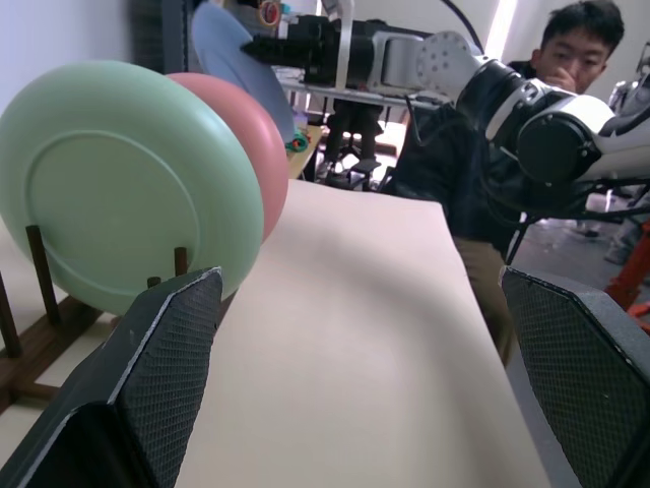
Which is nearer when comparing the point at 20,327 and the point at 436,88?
the point at 20,327

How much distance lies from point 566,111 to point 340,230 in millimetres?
301

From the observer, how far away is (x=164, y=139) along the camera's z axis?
0.23 meters

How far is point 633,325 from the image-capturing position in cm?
6.7

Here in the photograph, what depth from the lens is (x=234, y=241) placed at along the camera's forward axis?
270mm

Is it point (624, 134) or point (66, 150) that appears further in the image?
point (624, 134)

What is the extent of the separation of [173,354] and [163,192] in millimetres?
199

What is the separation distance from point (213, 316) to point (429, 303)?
35.1cm

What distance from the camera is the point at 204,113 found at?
0.24 metres

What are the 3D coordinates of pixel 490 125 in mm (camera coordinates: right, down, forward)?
(155, -114, 375)

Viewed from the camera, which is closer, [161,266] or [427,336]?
[161,266]

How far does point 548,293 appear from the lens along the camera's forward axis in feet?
0.26

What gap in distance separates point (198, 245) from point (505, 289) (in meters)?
0.21

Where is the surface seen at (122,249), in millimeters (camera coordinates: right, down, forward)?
(-136, 1, 270)

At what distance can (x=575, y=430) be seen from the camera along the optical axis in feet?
0.23

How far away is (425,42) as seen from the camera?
1.281 ft

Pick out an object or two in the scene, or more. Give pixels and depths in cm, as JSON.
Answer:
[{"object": "person", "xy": [569, 52], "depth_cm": 90.0}]

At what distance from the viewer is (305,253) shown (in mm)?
476
